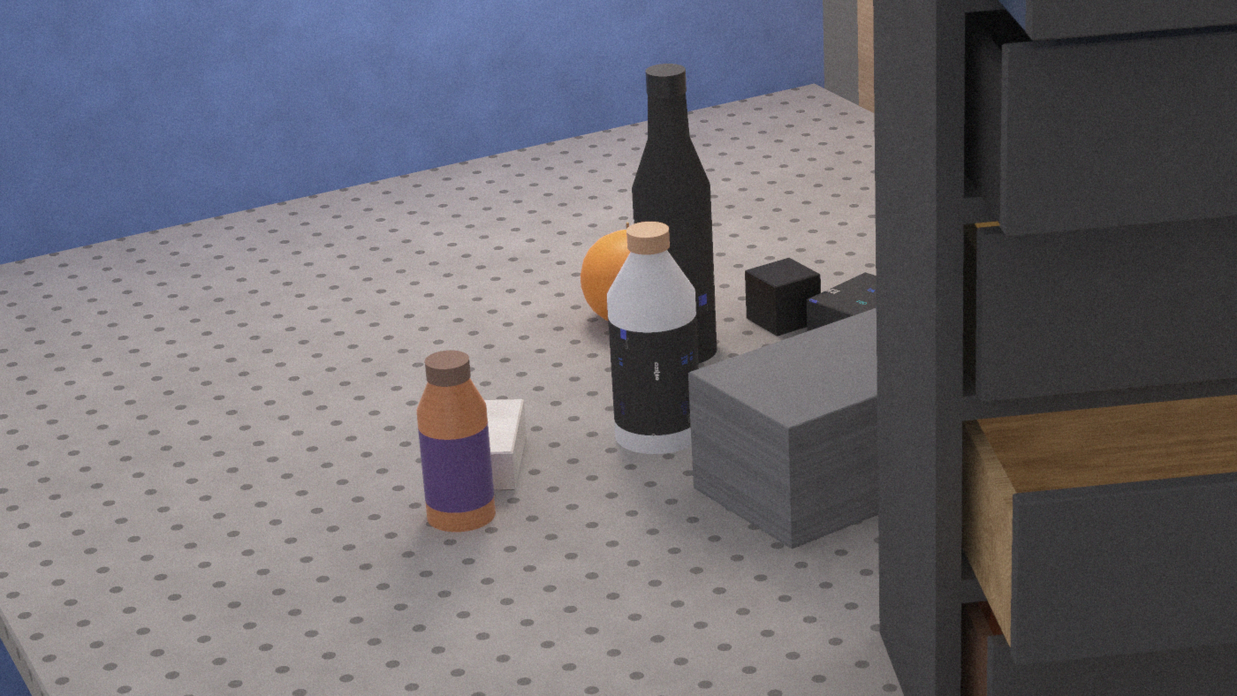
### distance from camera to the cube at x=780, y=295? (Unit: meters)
1.90

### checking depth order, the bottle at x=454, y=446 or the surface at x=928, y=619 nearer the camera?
surface at x=928, y=619

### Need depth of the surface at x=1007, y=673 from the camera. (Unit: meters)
1.28

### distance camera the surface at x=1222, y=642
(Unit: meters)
1.23

